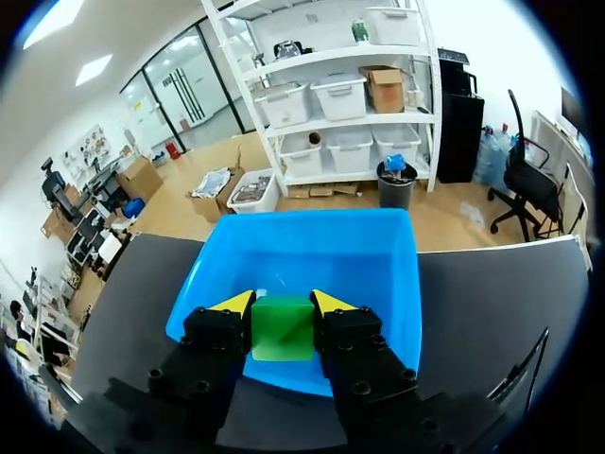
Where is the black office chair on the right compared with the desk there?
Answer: Next to the desk
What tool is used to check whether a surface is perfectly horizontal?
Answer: A spirit level
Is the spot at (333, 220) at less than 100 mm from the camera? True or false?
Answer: False.
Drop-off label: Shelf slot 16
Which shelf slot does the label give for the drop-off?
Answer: Slot 16
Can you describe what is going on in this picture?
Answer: A gripper with two dark jaws holds a green block over a blue bin on a dark table, with white shelves and office furniture in the background.
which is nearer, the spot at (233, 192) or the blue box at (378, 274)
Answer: The blue box at (378, 274) sits closer.
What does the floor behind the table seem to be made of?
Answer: Wood or wood-look flooring
